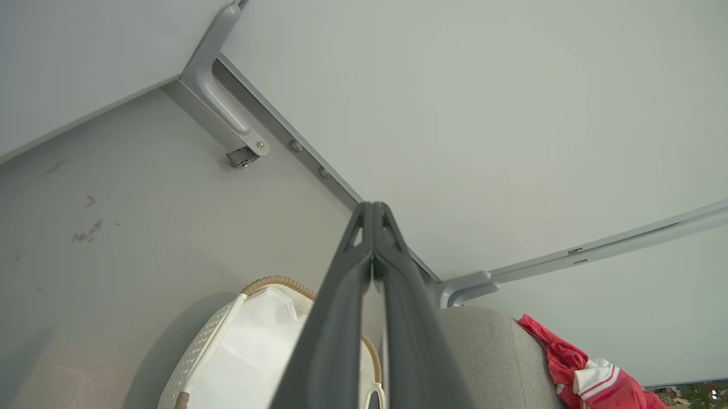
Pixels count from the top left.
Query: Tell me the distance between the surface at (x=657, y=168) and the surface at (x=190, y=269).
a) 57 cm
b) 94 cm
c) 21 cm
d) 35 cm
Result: b) 94 cm
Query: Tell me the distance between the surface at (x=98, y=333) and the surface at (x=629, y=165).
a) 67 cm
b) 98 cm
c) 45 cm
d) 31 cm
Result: b) 98 cm
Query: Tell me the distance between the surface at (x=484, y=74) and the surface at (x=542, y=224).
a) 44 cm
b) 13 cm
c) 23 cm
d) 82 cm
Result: a) 44 cm
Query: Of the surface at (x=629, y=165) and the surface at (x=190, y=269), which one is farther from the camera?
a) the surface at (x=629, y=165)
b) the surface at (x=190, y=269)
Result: a) the surface at (x=629, y=165)
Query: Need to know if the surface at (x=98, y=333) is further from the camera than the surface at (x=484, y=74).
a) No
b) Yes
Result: a) No
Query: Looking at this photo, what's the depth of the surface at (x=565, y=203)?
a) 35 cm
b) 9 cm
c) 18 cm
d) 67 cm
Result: d) 67 cm
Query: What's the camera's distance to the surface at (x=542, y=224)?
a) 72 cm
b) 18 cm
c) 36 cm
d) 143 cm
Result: a) 72 cm
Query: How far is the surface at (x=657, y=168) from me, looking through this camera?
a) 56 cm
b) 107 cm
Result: a) 56 cm
